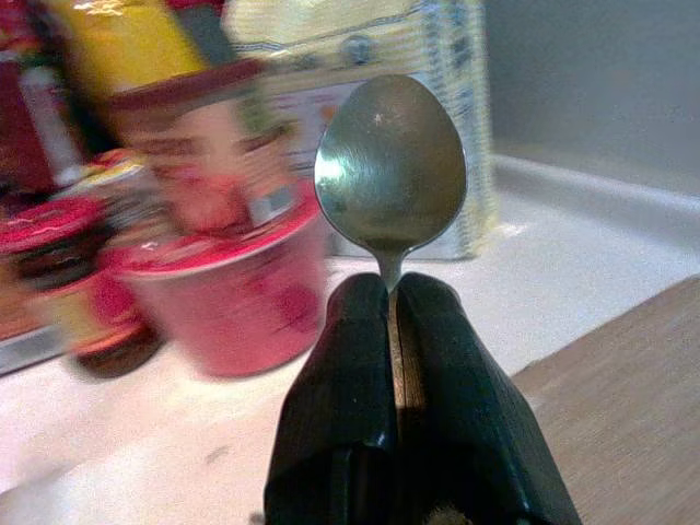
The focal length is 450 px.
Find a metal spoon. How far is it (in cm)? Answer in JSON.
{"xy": [391, 163], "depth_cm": 12.3}
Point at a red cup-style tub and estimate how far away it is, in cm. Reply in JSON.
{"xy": [223, 296], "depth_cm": 23.2}
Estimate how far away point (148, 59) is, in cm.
28.2
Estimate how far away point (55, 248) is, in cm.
25.0
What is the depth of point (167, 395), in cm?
26.2
